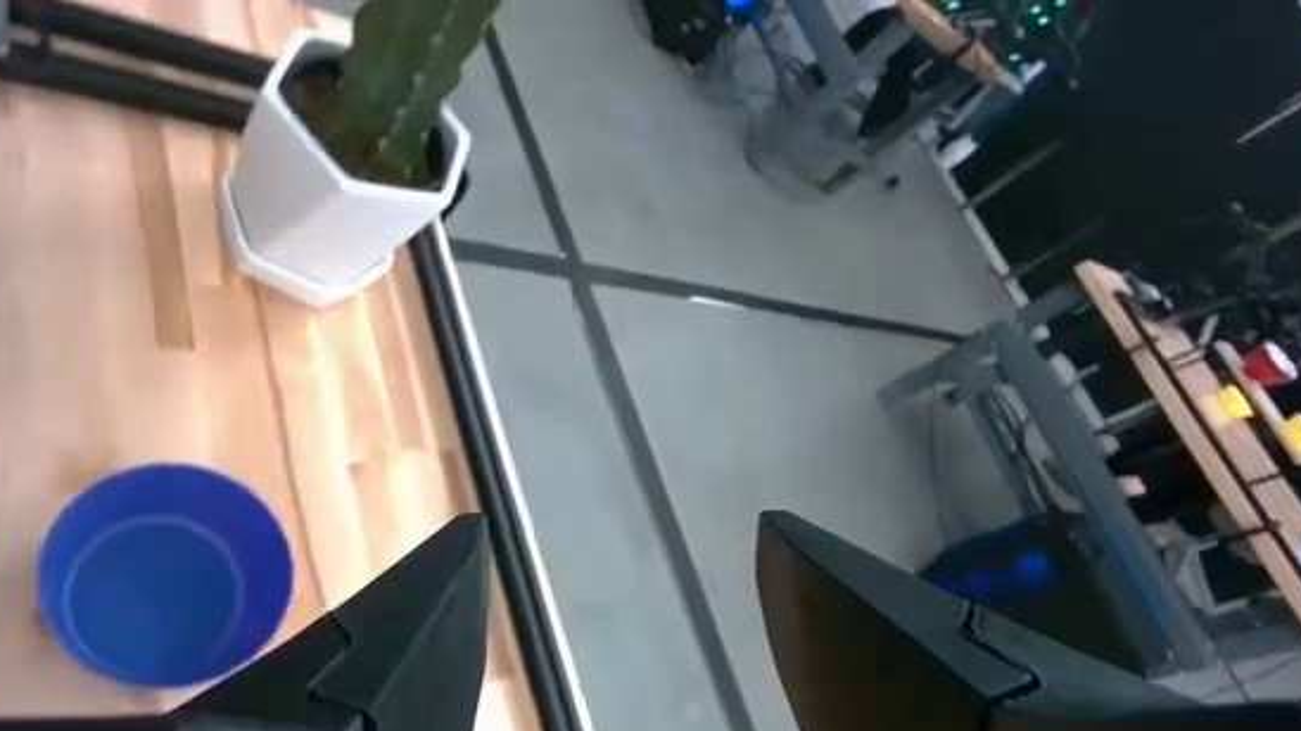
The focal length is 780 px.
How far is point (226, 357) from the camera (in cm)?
51.8
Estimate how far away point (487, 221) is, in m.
2.244
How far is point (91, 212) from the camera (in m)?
0.507
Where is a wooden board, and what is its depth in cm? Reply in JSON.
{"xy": [53, 347], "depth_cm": 45.3}
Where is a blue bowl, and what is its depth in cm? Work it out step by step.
Position in the image: (162, 556)
Edge pixels: (164, 463), (164, 687)
Apparent size = 687 - 463 = 224 px
True size: about 11.8 cm
Depth = focal length * true size / apparent size = 780 * 11.8 / 224 = 41.1 cm
